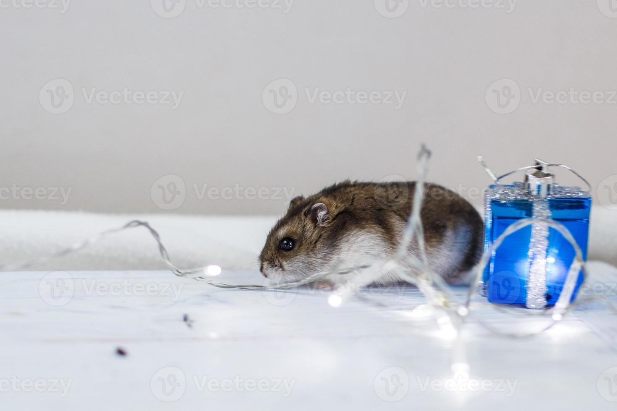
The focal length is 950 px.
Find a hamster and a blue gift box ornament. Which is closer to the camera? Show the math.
Hamster: pixel (370, 232), depth ≈ 36.7 cm
Blue gift box ornament: pixel (535, 242), depth ≈ 32.9 cm
Compare the depths: 32.9 < 36.7
Closer to the camera: blue gift box ornament
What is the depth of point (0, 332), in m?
0.31
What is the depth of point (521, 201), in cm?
33.1
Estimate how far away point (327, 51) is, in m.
0.50
